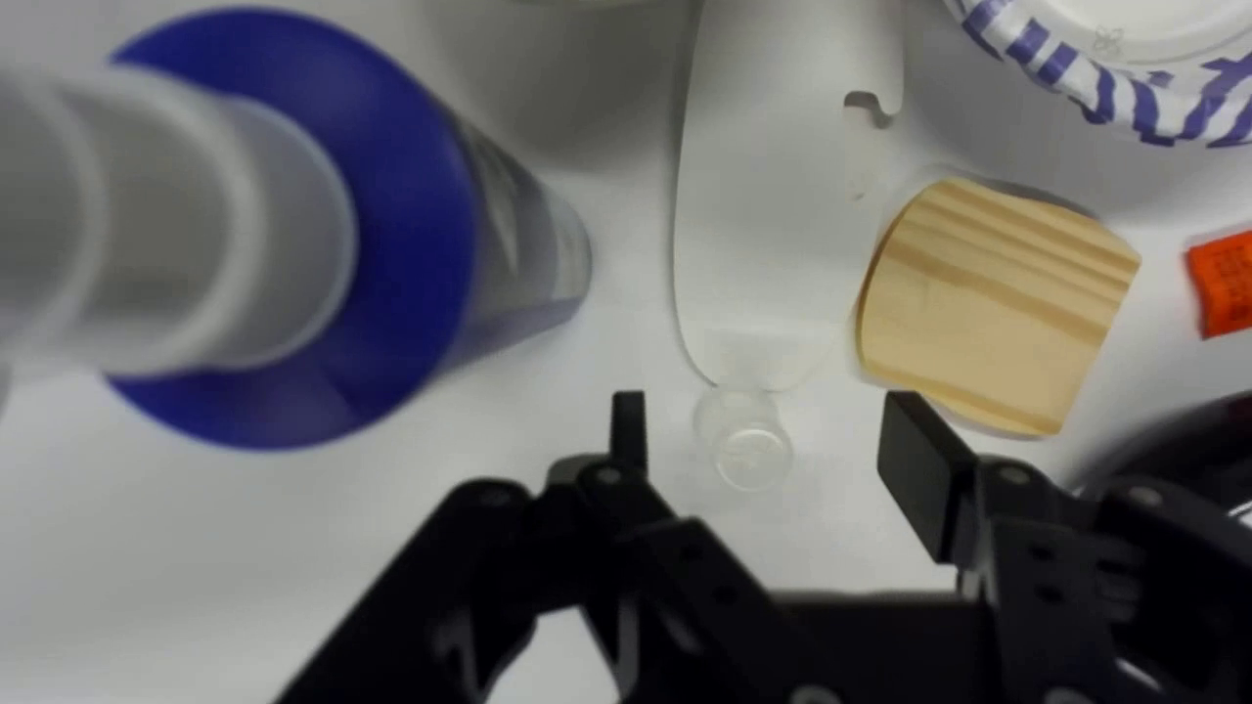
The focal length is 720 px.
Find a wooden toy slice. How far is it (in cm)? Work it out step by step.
Pixel: (999, 309)
Edge pixels: (874, 253), (1099, 351)
Size in pixels = sqrt((1099 - 874)**2 + (351 - 253)**2) = 245 px
Actual size ~ 7.1 cm
Distance = focal length * actual size / size in pixels = 720 * 7.1 / 245 = 20.9 cm
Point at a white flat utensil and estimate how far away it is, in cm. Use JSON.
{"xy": [783, 216], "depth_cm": 21.1}
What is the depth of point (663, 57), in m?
0.210
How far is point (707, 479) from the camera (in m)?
0.224
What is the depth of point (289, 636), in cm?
23.4
